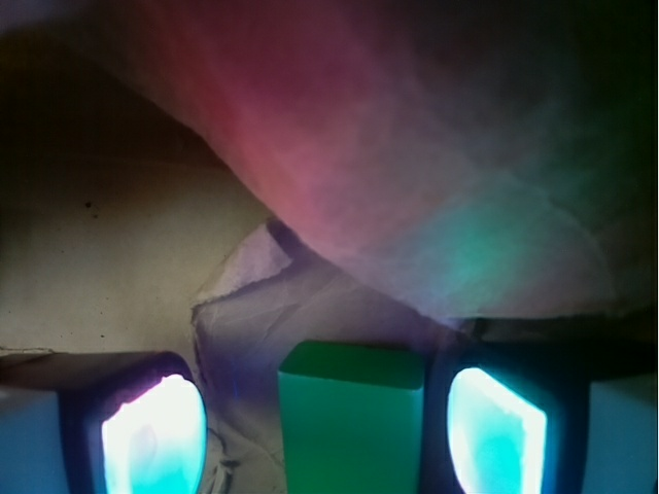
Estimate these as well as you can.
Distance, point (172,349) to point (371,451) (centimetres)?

5.9

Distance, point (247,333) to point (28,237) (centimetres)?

7.1

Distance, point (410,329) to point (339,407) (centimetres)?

2.7

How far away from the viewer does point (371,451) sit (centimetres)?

6.8

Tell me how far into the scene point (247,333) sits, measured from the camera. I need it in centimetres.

8.9

